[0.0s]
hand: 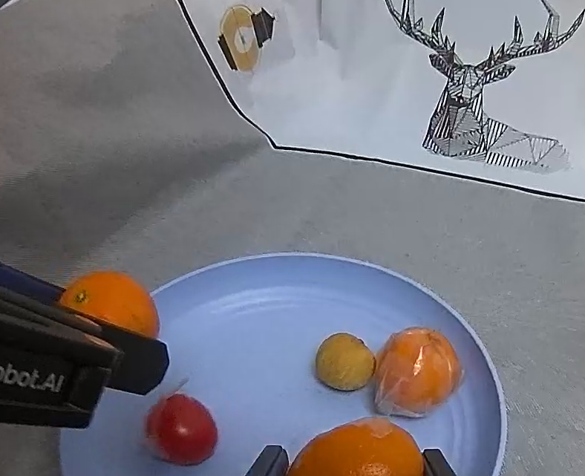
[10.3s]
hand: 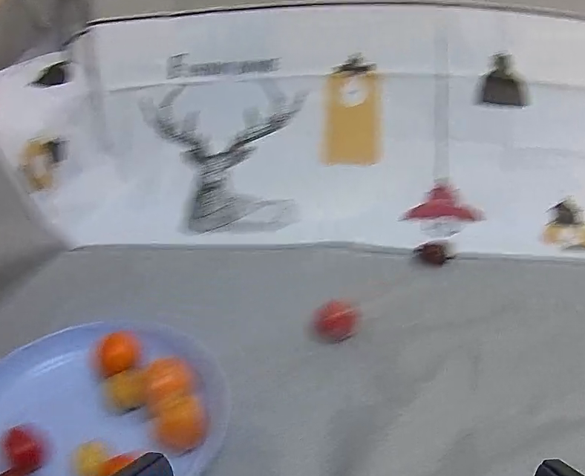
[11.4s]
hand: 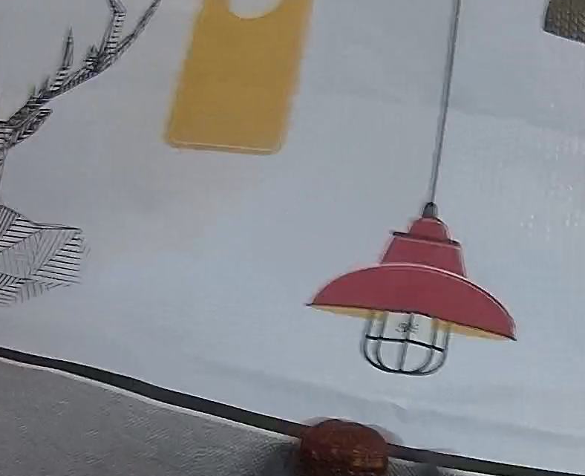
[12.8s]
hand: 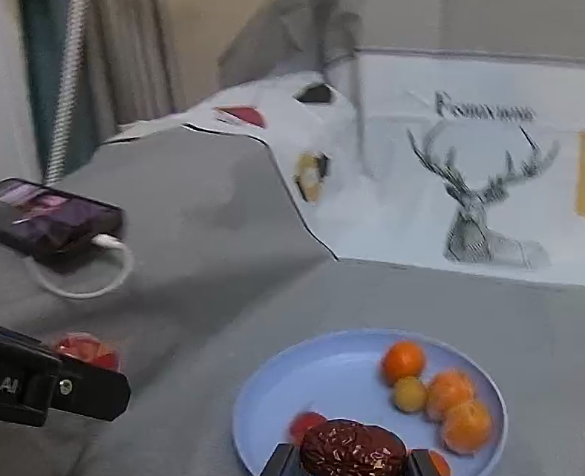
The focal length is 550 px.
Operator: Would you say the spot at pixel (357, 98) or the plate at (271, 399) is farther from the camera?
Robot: the spot at pixel (357, 98)
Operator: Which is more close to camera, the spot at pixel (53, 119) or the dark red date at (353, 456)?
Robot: the dark red date at (353, 456)
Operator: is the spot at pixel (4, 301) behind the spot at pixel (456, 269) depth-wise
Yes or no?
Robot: no
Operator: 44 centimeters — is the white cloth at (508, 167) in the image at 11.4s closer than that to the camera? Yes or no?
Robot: yes
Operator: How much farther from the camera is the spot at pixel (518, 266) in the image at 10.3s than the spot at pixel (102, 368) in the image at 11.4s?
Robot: 29.1 centimeters
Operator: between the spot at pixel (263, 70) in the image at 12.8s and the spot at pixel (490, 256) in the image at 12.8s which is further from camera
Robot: the spot at pixel (263, 70) in the image at 12.8s
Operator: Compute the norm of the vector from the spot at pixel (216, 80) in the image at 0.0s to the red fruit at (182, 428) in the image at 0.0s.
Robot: approx. 29.9 centimeters
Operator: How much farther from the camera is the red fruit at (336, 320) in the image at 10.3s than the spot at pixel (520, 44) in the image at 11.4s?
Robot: 19.8 centimeters
